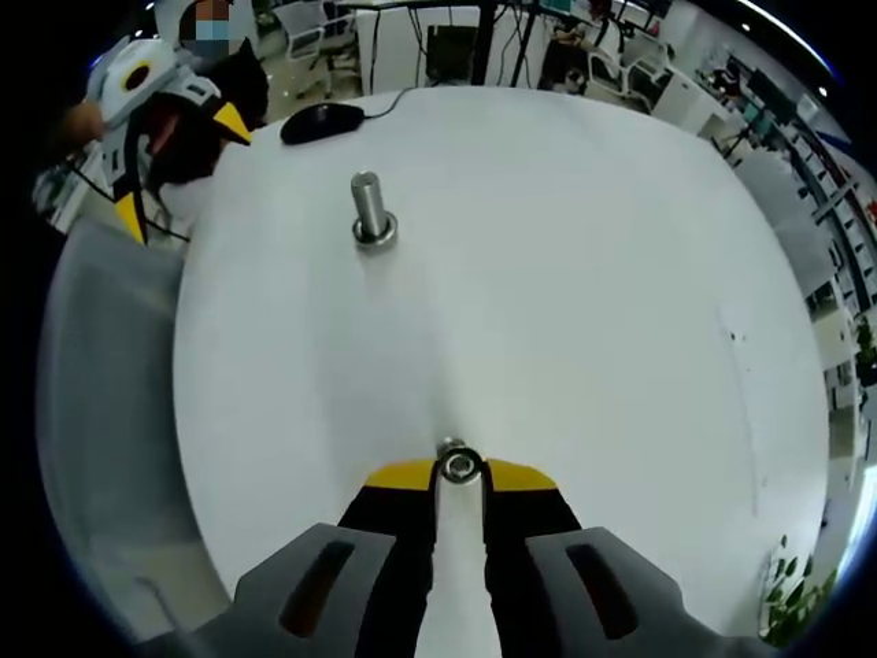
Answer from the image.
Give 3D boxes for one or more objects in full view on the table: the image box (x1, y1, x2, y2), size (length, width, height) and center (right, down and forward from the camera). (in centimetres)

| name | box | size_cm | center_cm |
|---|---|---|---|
| silver metal bolt | [351, 171, 397, 251] | [3.2, 2.6, 6.7] | [-4.8, -7.8, 19.3] |

